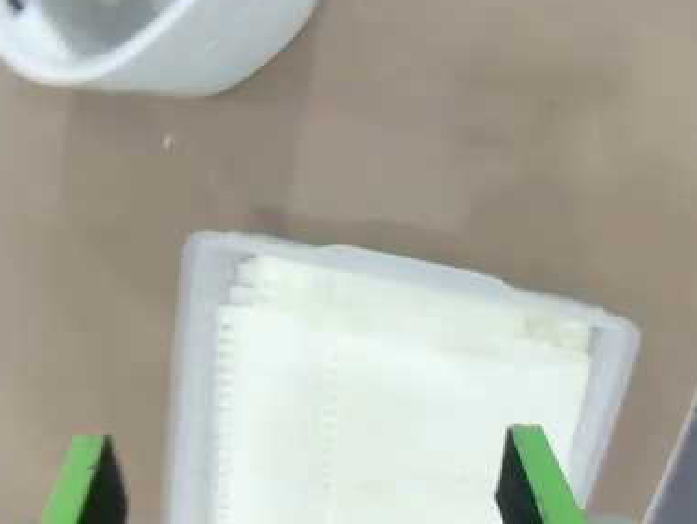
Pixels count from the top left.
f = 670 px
The surface at (x=334, y=63) sits 35.7 cm from the camera.
The extra depth of the surface at (x=28, y=96) over the surface at (x=399, y=309) is 5.6 cm.
The white basket at (x=198, y=386) sits 34.1 cm from the camera.
The distance of the white basket at (x=198, y=386) from the surface at (x=28, y=96) is about 21.8 cm.
As the crow flies, the surface at (x=327, y=334) to the surface at (x=399, y=309) is 4.1 cm.
